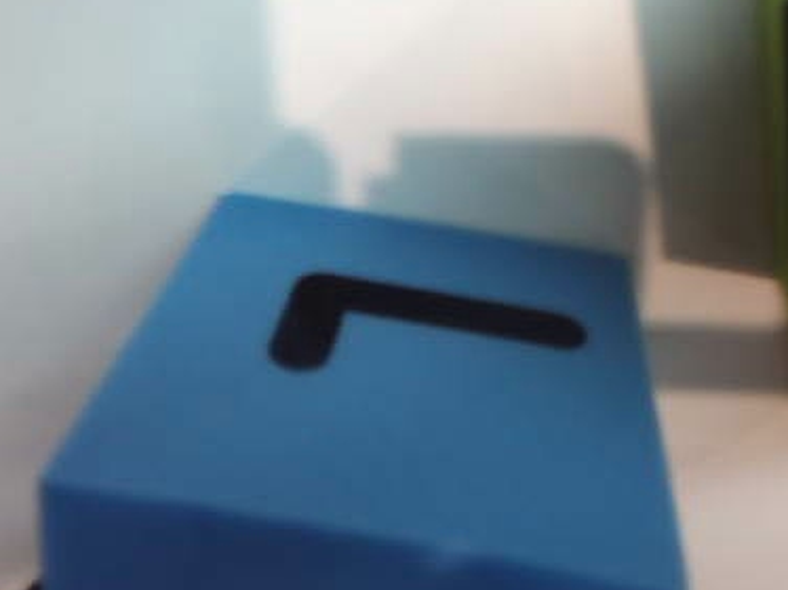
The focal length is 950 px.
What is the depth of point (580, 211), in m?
0.12
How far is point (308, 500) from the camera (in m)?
0.07
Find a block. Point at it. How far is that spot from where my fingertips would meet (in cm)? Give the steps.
Where the fingertips would meet: pixel (360, 544), depth ≈ 9.5 cm
Block: pixel (367, 443), depth ≈ 7.5 cm
Ahead = object depth - fingertip depth = 7.5 - 9.5 = -2.0 cm
Right of the fingertips ≈ 0.2 cm
Down from the fingertips ≈ -1.6 cm
Distance = √(ahead² + right² + down²) = √((-2.0)² + 0.2² + (-1.6)²) = 2.6 cm
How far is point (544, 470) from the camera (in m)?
0.08
